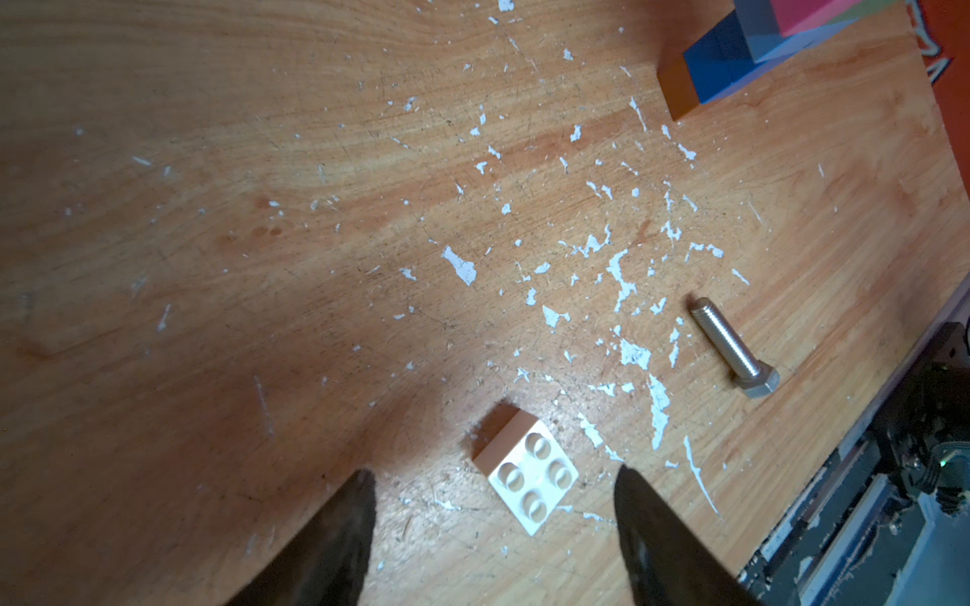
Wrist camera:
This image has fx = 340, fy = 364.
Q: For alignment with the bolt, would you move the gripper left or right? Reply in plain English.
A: From what I can see, right.
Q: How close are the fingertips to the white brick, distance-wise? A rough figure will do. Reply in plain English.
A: 5 centimetres.
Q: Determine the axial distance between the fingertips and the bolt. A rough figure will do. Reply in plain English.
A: Estimated 11 centimetres.
